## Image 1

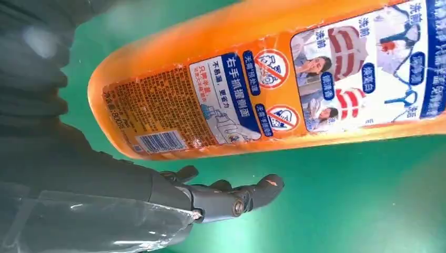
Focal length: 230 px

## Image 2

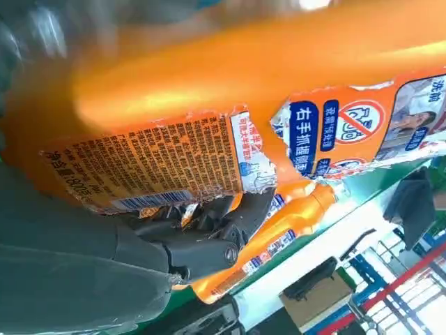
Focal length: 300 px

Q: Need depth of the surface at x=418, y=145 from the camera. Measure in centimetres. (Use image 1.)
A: Approximately 15.2 cm.
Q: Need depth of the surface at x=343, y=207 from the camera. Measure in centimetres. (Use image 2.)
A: Approximately 71.1 cm.
